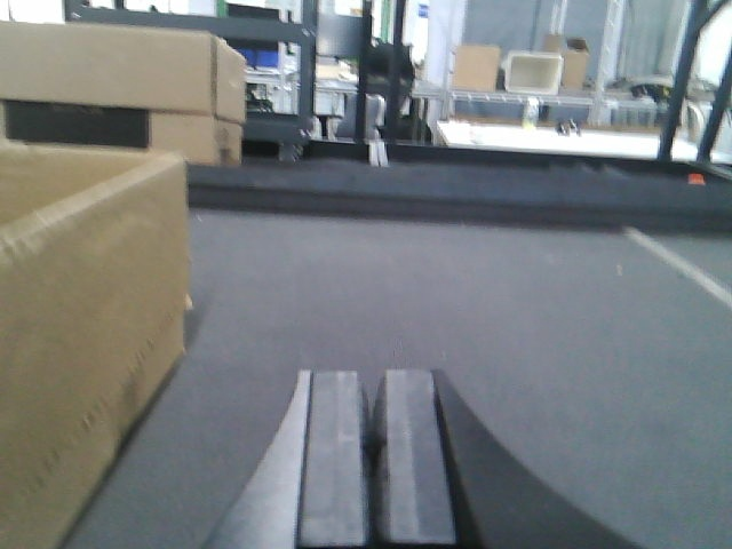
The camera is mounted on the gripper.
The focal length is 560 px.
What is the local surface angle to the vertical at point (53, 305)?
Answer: 2 degrees
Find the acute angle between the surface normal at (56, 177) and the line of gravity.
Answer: 83 degrees
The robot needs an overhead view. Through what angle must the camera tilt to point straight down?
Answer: 68 degrees
